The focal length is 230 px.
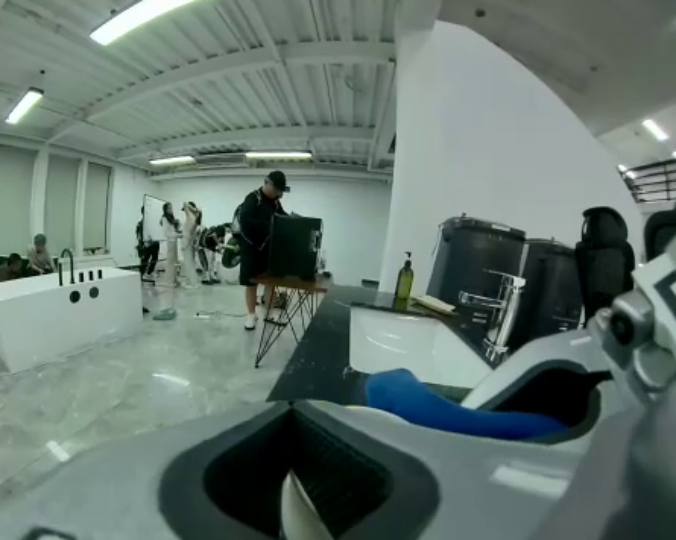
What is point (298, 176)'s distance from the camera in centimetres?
450.9

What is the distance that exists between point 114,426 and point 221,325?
170.6 cm

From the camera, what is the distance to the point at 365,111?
3021mm

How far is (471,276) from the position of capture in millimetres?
1545

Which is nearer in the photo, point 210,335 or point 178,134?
point 210,335

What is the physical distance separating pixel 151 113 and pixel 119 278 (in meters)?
2.801

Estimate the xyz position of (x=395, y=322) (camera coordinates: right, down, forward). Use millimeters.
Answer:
(183, 161, 708)

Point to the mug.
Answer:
(309,521)

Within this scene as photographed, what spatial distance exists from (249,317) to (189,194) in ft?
11.818

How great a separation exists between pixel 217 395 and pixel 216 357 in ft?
1.741

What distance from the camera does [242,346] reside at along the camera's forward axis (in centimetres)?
201.7

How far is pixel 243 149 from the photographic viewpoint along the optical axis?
4.163 meters

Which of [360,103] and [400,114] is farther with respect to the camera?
[360,103]

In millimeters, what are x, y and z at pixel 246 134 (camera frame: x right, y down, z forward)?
(-1504, -2453, 3565)

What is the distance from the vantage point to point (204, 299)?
3146 millimetres

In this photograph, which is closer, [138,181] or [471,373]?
[471,373]

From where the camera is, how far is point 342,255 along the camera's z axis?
4.652 m

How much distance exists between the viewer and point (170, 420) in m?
0.919
